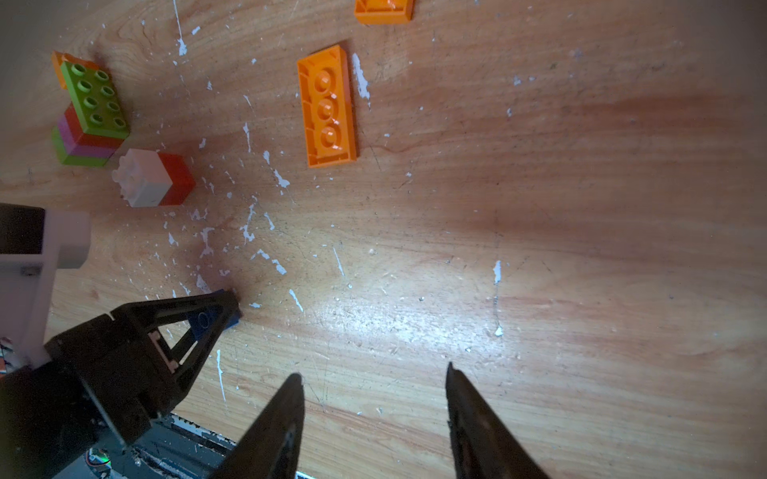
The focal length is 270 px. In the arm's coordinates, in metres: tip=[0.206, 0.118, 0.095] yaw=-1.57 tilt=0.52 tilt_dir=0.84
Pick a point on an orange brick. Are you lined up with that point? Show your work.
Orange brick: pixel (323, 68)
Where the gripper would land: (429, 302)
Offset right in the picture ≈ -0.068 m
Offset up in the picture ≈ 0.138 m
Picture right, in the arm's axes = (cos(yaw), sin(yaw)) = (cos(-1.57), sin(-1.57)) = (0.001, -1.000)
Picture up, in the arm's axes = (-sin(yaw), cos(yaw)) = (1.000, 0.001)
Move = offset right · picture right + offset up · picture up = -0.068 · (0.001, -1.000) + 0.138 · (1.000, 0.001) = (0.138, 0.068) m
New position = tip + move = (0.206, 0.118) + (0.138, 0.068) = (0.344, 0.186) m
Distance to move = √(0.138² + 0.068²) = 0.154 m
Lined up (within 0.02 m)? 0.154 ≥ 0.02, so no
